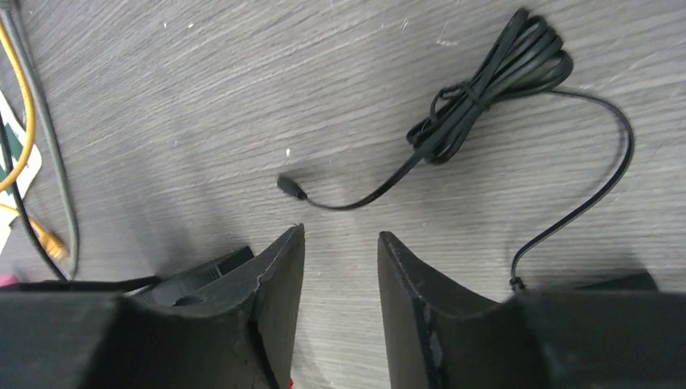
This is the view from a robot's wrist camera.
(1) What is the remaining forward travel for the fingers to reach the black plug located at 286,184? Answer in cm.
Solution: 4.6
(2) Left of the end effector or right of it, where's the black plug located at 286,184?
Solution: left
